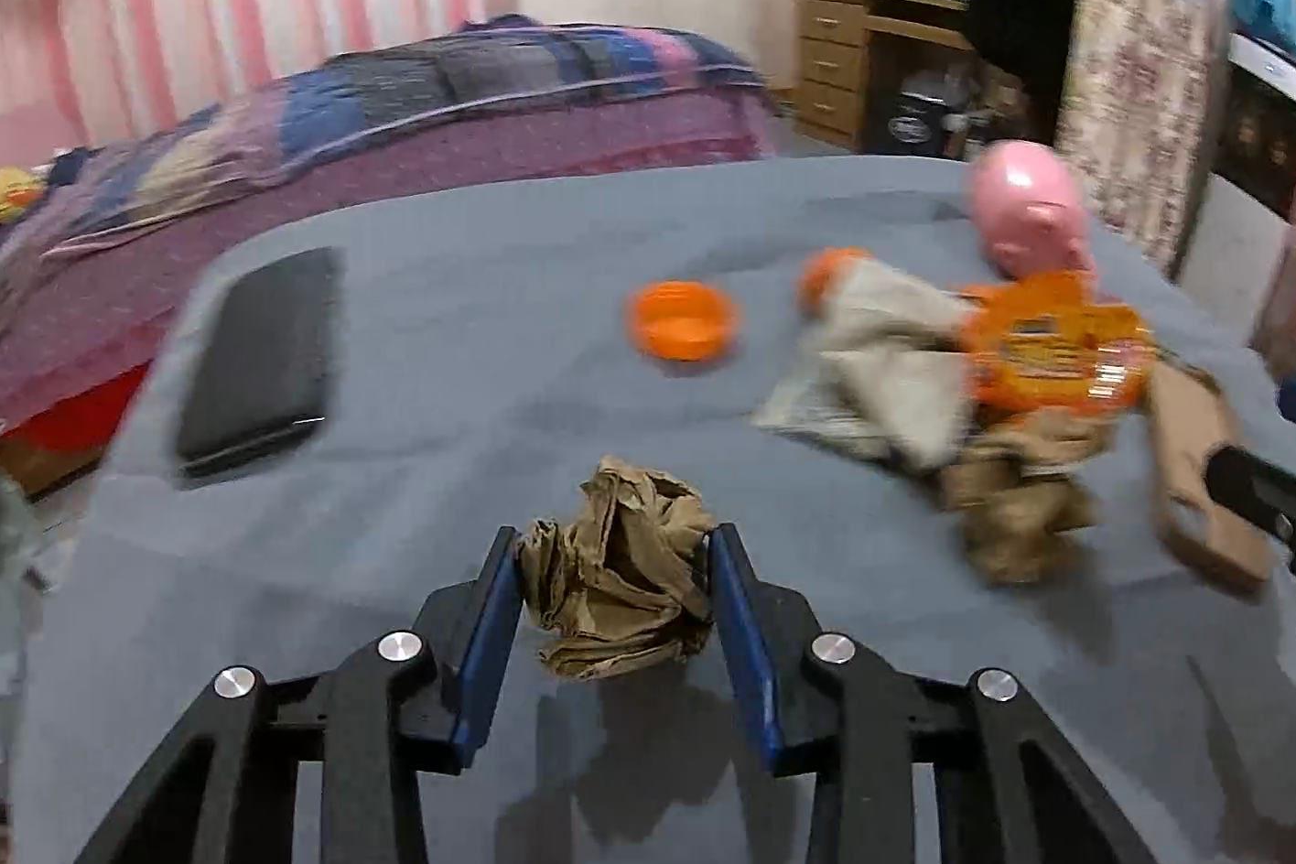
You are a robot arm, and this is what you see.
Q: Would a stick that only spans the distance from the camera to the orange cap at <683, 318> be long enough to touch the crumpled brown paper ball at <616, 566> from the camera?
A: Yes
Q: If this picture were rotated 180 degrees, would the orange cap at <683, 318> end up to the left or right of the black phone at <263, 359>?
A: Left
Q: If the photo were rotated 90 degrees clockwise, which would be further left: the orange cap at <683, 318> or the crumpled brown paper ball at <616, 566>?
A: The crumpled brown paper ball
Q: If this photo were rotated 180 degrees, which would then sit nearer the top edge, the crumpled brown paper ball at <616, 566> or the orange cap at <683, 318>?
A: The crumpled brown paper ball
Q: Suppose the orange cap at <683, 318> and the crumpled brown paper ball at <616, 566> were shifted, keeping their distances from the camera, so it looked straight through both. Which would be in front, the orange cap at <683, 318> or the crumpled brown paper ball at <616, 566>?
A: The crumpled brown paper ball
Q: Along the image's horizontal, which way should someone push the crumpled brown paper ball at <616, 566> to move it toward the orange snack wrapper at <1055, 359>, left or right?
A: Right
